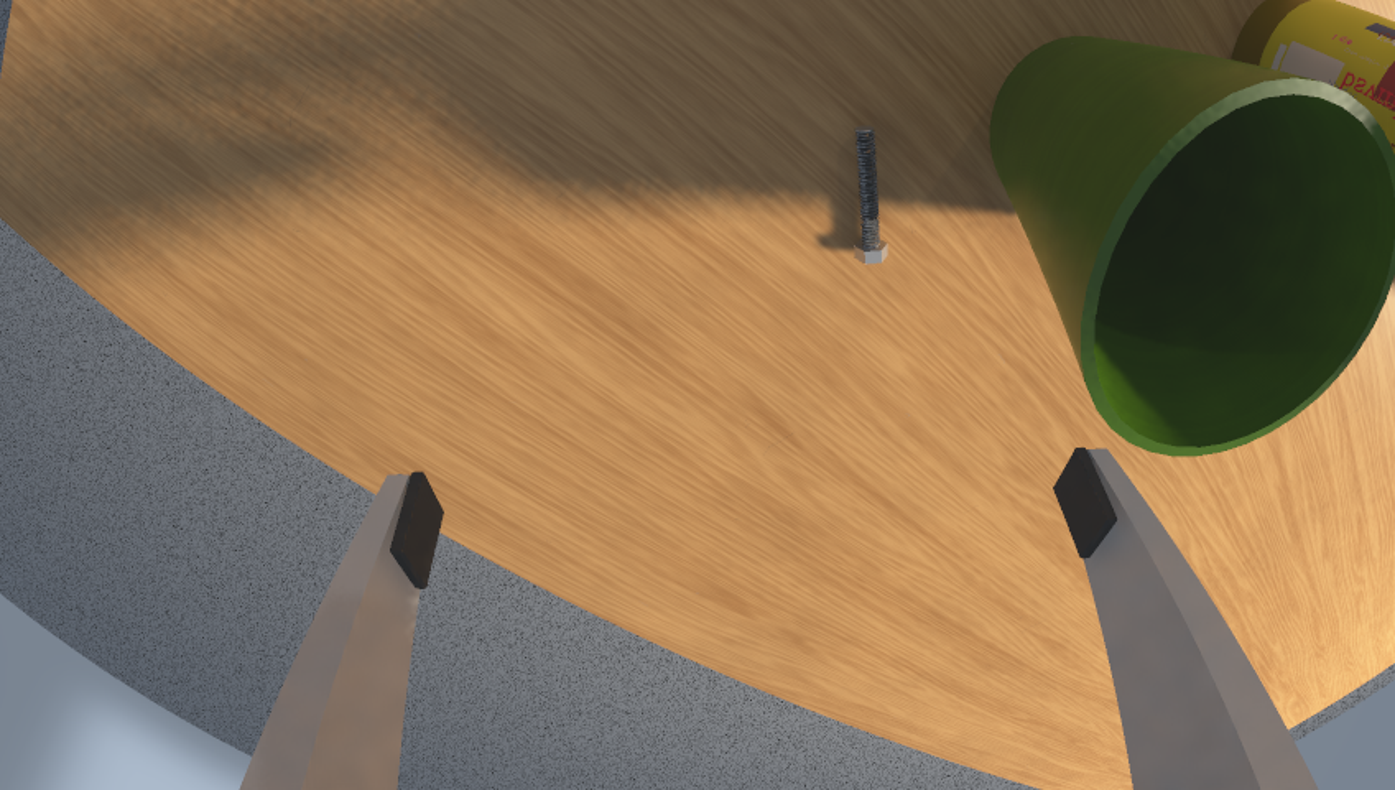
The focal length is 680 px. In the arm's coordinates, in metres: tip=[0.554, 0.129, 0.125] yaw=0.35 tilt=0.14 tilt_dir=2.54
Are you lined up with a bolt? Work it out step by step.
Bolt: pixel (869, 199)
Going straight down, the gripper lands at: (754, 194)
Offset right in the picture: about 0.035 m
Offset up in the picture: about 0.002 m
Picture right, in the arm's axes = (cos(yaw), sin(yaw)) = (cos(0.35), sin(0.35)) = (0.939, 0.343)
Picture up, in the arm's axes = (-sin(yaw), cos(yaw)) = (-0.343, 0.939)
Move = offset right * picture right + offset up * picture up = 0.035 * (0.939, 0.343) + 0.002 * (-0.343, 0.939) = (0.032, 0.014) m
New position = tip + move = (0.554, 0.129) + (0.032, 0.014) = (0.586, 0.143) m
Distance to move = sqrt(0.032^2 + 0.014^2) = 0.035 m
Lined up (within 0.02 m)? 0.035 >= 0.02, so no
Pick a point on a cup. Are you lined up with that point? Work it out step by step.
Cup: pixel (1211, 237)
Going straight down, the gripper lands at: (754, 194)
Offset right in the picture: about 0.135 m
Offset up in the picture: about 0.016 m (measured parallel to the ground, though from here the point appears below the landing spot)
Picture right, in the arm's axes = (cos(yaw), sin(yaw)) = (cos(0.35), sin(0.35)) = (0.939, 0.343)
Picture up, in the arm's axes = (-sin(yaw), cos(yaw)) = (-0.343, 0.939)
Move = offset right * picture right + offset up * picture up = 0.135 * (0.939, 0.343) + 0.016 * (-0.343, 0.939) = (0.121, 0.061) m
New position = tip + move = (0.554, 0.129) + (0.121, 0.061) = (0.675, 0.190) m
Distance to move = sqrt(0.121^2 + 0.061^2) = 0.136 m
Lined up (within 0.02 m)? 0.136 >= 0.02, so no
